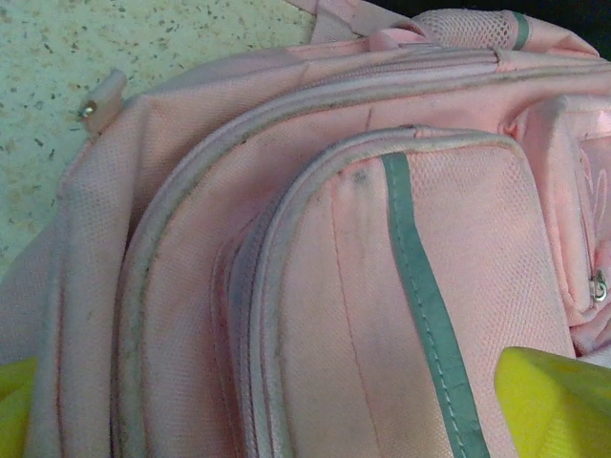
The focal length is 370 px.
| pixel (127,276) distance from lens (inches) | 3.9 |
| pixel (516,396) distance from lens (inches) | 3.3 |
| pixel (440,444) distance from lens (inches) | 4.7 |
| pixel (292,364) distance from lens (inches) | 4.0 |
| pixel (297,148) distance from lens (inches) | 5.0 |
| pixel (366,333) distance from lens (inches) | 4.6 |
